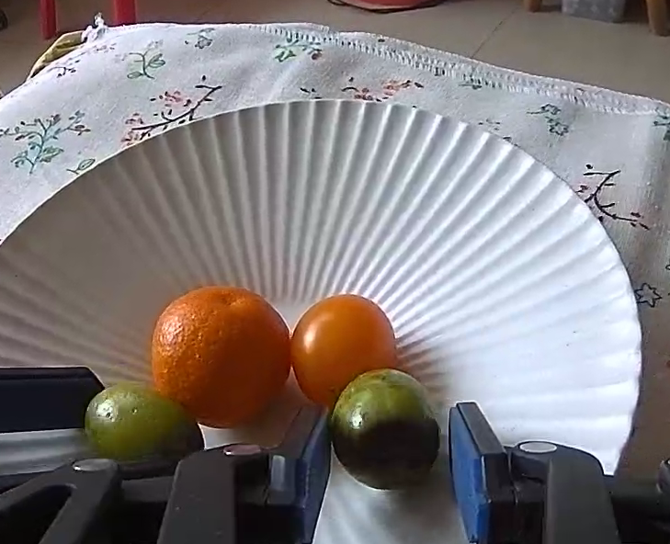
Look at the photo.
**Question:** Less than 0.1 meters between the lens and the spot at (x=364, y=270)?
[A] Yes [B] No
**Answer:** B

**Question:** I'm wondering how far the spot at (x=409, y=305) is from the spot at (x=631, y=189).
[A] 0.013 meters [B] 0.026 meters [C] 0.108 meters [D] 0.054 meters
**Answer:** C

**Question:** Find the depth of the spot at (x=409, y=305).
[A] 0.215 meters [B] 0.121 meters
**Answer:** A

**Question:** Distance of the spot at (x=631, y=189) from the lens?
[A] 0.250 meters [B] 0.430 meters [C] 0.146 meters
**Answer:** A

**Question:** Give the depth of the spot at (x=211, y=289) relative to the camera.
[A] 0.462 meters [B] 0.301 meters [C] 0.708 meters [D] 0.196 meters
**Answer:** D

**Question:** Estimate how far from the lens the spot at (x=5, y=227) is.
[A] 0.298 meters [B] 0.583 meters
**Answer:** A

